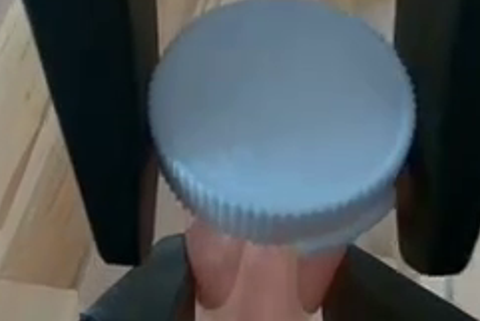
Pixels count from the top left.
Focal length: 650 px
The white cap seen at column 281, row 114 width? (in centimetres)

Something like 3 centimetres.

